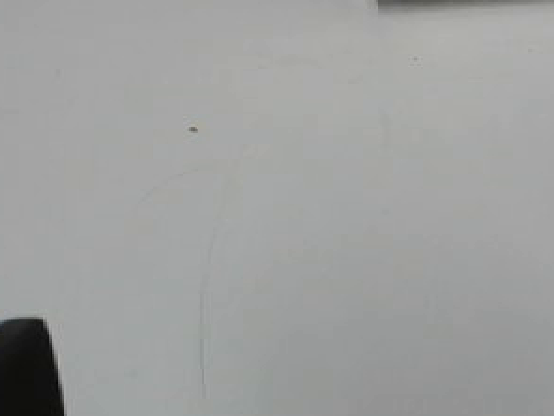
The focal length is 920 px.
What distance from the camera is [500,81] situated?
0.50 m

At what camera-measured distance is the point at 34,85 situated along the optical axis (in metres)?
0.53

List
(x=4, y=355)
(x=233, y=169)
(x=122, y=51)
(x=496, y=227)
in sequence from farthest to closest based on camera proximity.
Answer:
(x=122, y=51), (x=233, y=169), (x=496, y=227), (x=4, y=355)

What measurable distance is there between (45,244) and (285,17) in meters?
0.20

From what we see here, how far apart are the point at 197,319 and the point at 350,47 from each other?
0.626 feet

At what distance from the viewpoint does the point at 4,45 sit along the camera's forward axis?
0.55m

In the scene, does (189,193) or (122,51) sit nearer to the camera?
(189,193)

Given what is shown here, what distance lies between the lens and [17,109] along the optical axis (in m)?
0.52

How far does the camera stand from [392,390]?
397mm

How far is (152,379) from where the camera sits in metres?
0.41

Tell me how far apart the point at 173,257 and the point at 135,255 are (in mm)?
18

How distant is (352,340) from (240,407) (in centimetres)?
5.7

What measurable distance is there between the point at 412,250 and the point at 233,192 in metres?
0.10

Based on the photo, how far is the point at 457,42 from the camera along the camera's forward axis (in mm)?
522

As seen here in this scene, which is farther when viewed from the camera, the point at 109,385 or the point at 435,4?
the point at 435,4

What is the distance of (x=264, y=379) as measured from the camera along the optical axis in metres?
0.41

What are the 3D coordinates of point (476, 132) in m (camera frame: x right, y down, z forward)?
(0.105, -0.040, 0.479)

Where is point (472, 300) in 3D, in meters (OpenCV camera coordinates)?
(0.089, 0.042, 0.419)

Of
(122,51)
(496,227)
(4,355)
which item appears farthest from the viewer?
(122,51)

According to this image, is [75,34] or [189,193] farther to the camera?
[75,34]

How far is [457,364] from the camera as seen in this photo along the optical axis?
400 millimetres

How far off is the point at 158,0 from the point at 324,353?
0.866 feet

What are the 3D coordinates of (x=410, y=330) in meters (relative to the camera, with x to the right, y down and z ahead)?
(0.060, 0.055, 0.413)
